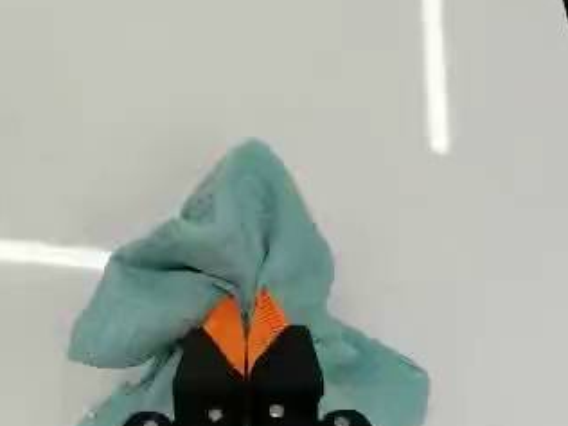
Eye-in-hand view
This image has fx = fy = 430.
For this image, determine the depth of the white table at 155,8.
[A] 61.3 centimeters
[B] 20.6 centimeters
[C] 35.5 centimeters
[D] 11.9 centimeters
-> C
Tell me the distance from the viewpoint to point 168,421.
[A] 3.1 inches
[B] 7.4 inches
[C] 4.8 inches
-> C
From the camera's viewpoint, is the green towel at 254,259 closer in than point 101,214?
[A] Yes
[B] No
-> A
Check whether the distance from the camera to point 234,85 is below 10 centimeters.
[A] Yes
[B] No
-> B
